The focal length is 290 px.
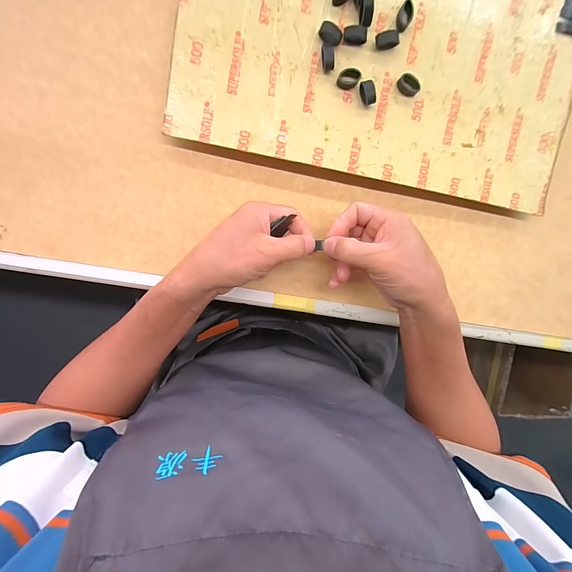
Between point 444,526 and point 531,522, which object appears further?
point 531,522

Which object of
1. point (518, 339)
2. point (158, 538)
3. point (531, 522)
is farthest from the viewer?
point (518, 339)

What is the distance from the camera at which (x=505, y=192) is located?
0.31 m

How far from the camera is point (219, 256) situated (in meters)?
0.23

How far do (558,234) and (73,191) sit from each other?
532 mm

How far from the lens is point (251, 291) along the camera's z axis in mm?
319

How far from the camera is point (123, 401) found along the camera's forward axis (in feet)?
0.92

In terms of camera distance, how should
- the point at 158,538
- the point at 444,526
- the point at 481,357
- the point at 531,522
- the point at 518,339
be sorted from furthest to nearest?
the point at 481,357, the point at 518,339, the point at 531,522, the point at 444,526, the point at 158,538

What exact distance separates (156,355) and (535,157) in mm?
442

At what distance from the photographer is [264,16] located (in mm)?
265

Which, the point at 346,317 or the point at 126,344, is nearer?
the point at 126,344

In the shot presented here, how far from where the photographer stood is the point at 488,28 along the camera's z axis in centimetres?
28.5

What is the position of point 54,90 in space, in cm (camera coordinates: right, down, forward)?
(-21.6, -18.3, 27.3)

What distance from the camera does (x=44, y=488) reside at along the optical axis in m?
0.18

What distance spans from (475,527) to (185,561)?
170 mm

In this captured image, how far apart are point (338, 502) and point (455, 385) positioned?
193mm

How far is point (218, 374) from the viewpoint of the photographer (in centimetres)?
28.8

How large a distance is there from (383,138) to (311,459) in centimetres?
28.8

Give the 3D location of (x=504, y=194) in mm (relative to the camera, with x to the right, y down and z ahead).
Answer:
(230, -97, 307)

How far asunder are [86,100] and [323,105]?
22.5 centimetres

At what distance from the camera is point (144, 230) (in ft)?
0.99

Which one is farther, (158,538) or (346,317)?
(346,317)

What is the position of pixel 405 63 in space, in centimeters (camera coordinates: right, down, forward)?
(11.5, -21.5, 28.2)
